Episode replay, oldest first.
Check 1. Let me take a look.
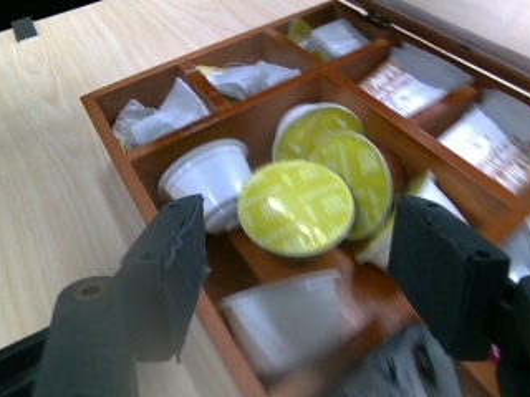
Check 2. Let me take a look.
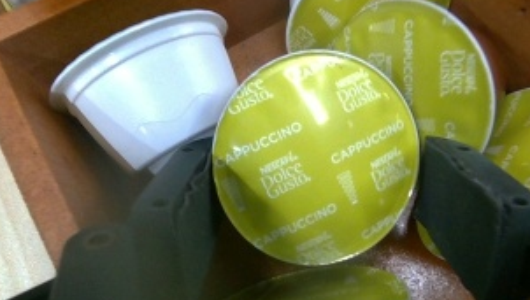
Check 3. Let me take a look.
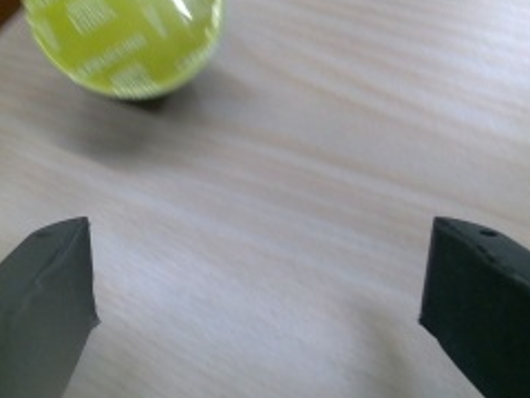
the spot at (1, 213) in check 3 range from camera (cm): 13
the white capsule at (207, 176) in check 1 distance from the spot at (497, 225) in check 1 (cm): 12
